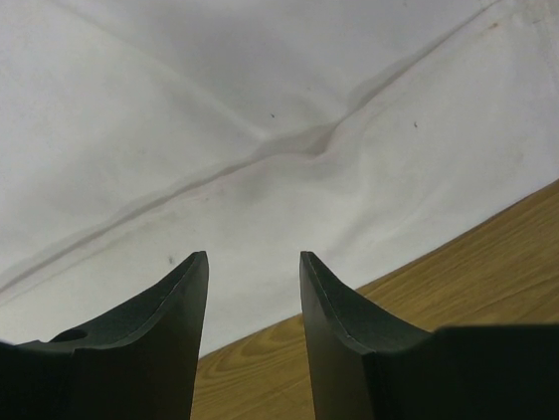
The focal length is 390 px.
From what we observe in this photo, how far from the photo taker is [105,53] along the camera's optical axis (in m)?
0.16

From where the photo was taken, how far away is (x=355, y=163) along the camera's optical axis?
0.19 m

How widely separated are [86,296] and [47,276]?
22 millimetres

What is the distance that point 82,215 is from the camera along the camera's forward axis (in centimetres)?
18.8

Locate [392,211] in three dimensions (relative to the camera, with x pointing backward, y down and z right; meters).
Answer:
(-0.206, 0.001, 0.059)

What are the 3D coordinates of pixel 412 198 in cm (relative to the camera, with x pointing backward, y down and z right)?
(-20.4, -0.6, 6.9)

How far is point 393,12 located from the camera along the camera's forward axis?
164mm

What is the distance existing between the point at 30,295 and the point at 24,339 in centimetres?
3.3

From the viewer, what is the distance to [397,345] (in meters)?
0.07

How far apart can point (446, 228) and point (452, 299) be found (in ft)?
0.18

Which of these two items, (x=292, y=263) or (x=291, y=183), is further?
(x=292, y=263)

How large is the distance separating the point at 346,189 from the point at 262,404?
16.4cm

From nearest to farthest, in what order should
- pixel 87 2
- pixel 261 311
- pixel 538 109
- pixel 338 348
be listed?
pixel 338 348
pixel 87 2
pixel 538 109
pixel 261 311

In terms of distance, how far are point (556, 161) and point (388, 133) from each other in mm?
94

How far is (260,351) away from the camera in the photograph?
0.796 ft

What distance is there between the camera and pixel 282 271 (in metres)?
0.21

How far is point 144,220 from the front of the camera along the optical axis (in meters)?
0.19

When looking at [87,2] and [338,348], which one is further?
[87,2]

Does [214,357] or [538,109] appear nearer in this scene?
[538,109]

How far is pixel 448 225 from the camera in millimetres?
211

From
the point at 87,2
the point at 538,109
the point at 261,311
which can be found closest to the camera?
the point at 87,2

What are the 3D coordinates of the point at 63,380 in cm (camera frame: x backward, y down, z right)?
(-4.7, 2.1, -2.7)

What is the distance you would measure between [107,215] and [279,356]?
13.6 centimetres
